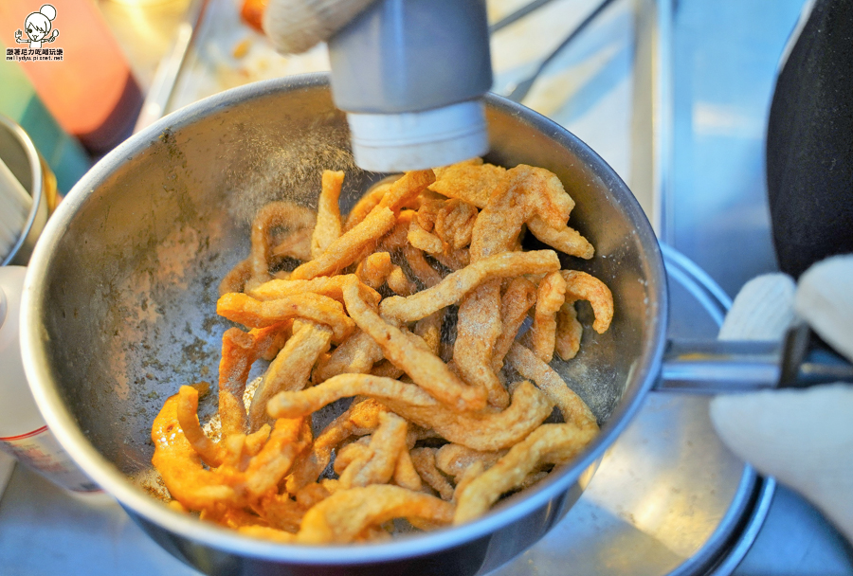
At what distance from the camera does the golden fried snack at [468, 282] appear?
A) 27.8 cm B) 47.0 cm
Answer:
A
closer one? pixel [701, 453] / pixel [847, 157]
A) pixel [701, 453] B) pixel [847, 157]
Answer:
B
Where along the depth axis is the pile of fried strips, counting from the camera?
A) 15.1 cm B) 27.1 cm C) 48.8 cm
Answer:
B
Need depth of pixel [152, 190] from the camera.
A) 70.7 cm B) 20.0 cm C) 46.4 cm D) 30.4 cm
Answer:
D
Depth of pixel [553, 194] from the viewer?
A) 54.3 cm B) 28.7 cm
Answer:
B
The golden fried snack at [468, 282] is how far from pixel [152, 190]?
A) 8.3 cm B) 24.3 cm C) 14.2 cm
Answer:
C
